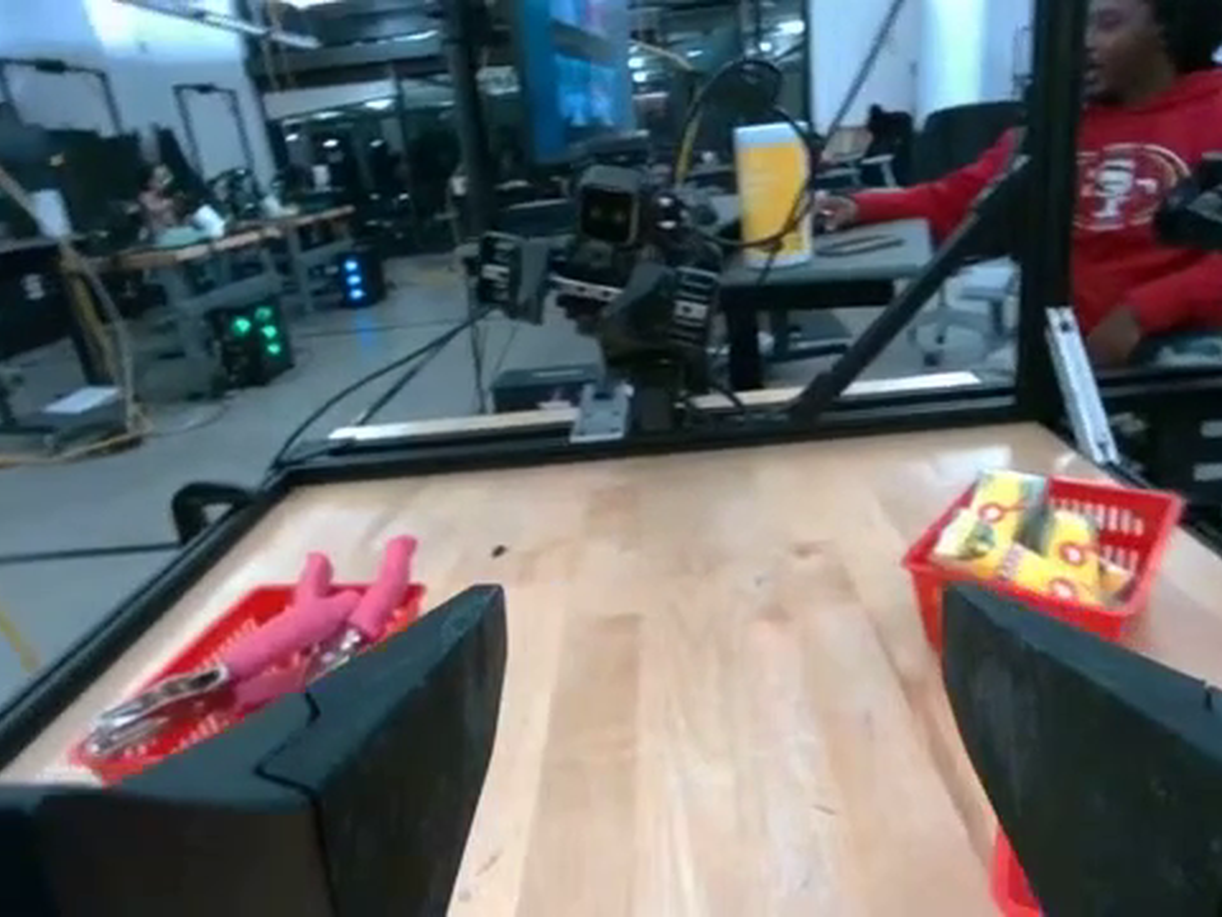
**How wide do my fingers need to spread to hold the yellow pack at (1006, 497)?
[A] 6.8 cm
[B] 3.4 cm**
[B] 3.4 cm

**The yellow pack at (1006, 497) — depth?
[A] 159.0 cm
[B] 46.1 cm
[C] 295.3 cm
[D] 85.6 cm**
[B] 46.1 cm

